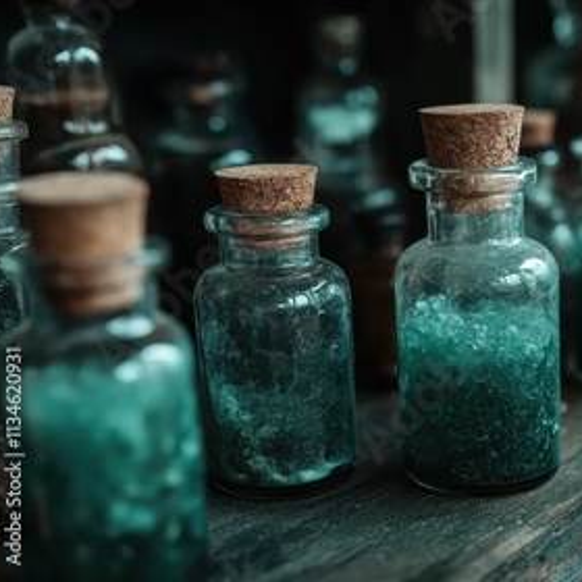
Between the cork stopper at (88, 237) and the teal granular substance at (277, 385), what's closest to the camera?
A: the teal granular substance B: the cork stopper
B
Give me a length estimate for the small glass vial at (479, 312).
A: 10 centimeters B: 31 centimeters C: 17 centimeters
A
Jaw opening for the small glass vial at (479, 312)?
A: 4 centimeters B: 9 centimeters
A
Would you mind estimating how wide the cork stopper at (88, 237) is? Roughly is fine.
3 centimeters
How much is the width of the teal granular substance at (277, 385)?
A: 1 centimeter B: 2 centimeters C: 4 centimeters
C
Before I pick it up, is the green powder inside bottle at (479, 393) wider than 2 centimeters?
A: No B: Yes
B
